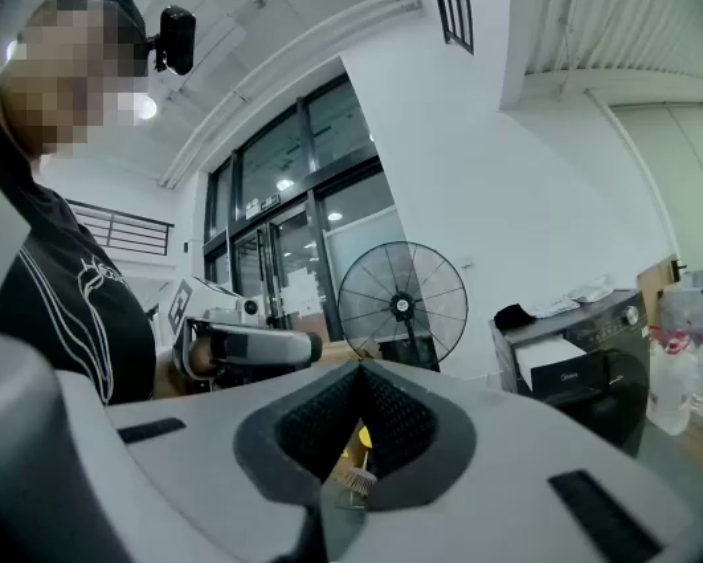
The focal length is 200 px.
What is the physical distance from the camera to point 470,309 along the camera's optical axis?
4.302ft

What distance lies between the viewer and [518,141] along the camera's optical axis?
43.80 inches

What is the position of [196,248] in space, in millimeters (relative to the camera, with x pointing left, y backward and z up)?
(2855, -3150, 568)

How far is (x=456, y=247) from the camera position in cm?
136.3

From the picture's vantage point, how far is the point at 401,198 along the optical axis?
5.047 feet

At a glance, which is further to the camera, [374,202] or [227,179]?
[227,179]

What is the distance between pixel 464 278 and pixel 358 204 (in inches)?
55.20

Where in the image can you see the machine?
(596, 375)

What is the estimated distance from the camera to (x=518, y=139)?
3.645 ft

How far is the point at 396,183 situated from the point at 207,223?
3676mm

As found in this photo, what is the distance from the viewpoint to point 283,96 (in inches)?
95.50

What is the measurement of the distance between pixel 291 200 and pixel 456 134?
2.01m

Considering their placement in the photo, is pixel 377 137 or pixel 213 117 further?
pixel 213 117

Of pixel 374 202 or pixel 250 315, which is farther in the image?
pixel 374 202

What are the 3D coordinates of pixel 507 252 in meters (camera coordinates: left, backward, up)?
(-1.126, -1.201, 0.197)

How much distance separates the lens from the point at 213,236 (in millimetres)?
3342

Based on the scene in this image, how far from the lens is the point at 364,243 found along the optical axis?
81.04 inches

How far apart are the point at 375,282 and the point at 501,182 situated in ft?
4.14
